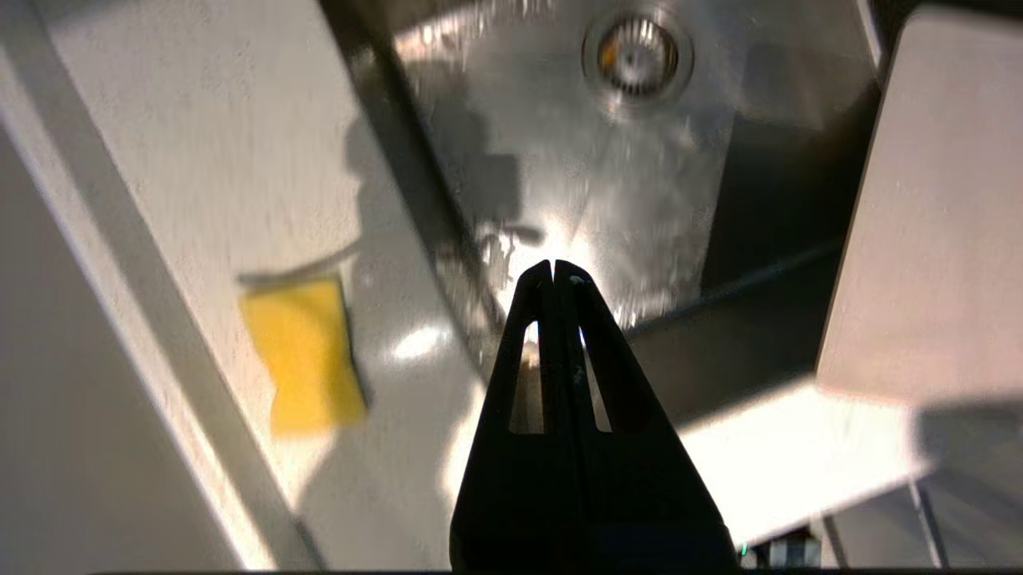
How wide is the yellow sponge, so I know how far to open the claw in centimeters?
roughly 5.7cm

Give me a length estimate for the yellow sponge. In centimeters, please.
Probably 10.1cm.

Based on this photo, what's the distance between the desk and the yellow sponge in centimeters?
Approximately 14.6cm.

